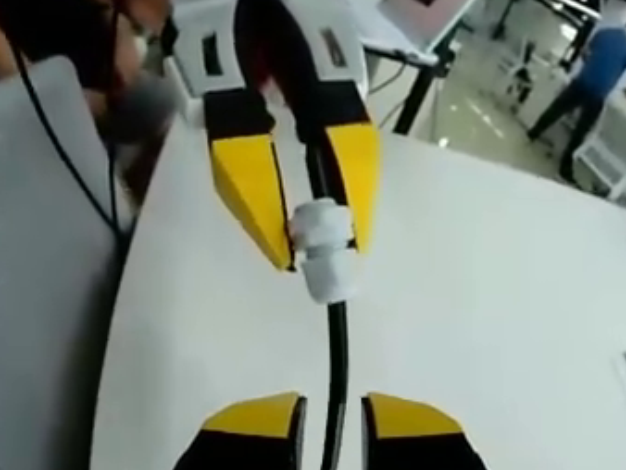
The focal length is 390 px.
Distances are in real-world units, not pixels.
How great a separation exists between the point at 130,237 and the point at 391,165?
376 mm

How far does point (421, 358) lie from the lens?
0.330 m

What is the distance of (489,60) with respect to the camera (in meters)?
4.329

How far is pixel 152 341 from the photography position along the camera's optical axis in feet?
0.867

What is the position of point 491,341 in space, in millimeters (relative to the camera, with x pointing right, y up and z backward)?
(184, -113, -369)

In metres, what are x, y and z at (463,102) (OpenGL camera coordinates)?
(1.500, 1.298, -3.536)

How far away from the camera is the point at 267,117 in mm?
139

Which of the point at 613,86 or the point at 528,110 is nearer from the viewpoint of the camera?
the point at 613,86

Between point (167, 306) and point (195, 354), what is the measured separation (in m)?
0.046

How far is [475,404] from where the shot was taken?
12.08 inches

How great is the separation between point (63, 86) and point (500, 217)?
583 mm

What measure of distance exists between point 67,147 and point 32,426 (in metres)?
0.198

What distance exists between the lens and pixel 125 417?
0.217 meters

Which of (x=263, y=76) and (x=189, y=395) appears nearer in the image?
(x=263, y=76)

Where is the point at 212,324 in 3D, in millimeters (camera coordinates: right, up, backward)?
(-78, -70, -292)

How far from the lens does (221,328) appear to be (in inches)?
11.51

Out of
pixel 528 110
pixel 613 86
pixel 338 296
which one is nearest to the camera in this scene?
pixel 338 296

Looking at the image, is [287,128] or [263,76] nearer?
[263,76]

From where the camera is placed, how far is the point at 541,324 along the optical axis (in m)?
0.411

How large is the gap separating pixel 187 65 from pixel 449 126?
121.99 inches

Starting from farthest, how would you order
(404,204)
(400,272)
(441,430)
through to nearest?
(404,204)
(400,272)
(441,430)

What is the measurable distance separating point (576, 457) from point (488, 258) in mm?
277

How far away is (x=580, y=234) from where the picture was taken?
631 mm
